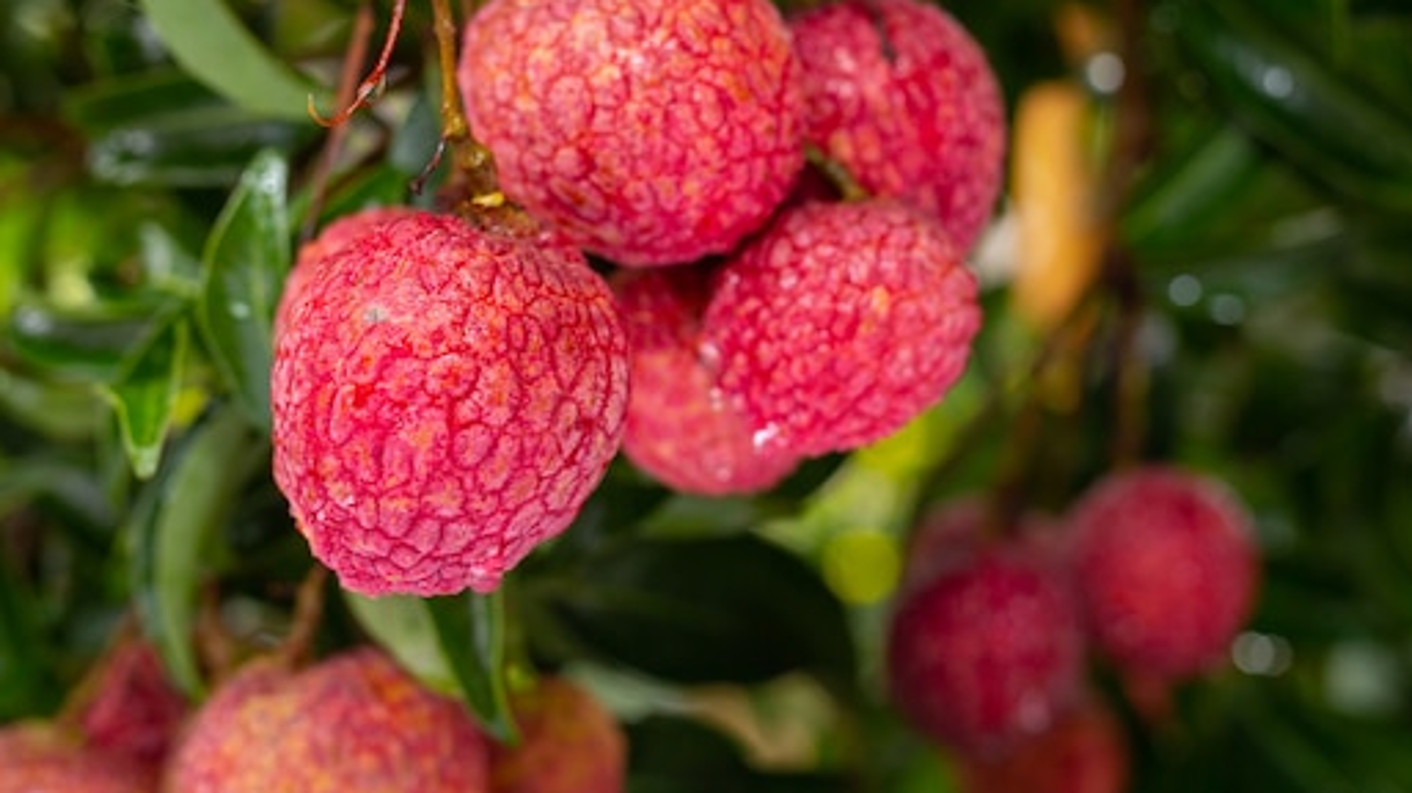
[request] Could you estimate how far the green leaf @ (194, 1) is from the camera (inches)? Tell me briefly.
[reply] From where the picture was taken, the green leaf @ (194, 1) is about 13.2 inches away.
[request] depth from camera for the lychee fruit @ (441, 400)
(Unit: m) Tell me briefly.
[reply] Relative to the camera, the lychee fruit @ (441, 400) sits at a depth of 0.258 metres.
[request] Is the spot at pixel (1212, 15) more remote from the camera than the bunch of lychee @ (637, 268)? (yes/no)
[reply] Yes
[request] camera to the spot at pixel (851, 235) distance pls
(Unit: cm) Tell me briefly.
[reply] The distance from the camera to the spot at pixel (851, 235) is 28.6 centimetres.
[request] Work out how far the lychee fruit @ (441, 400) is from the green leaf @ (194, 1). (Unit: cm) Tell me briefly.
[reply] The lychee fruit @ (441, 400) and the green leaf @ (194, 1) sit about 9.4 centimetres from each other.
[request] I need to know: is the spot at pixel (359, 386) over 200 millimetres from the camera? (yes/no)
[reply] Yes
